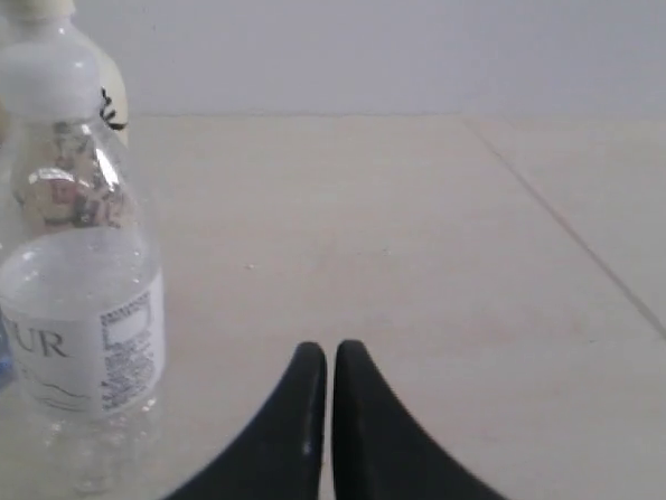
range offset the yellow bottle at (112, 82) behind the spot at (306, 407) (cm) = 18.0
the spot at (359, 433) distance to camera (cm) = 8.2
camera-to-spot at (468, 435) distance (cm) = 33.0
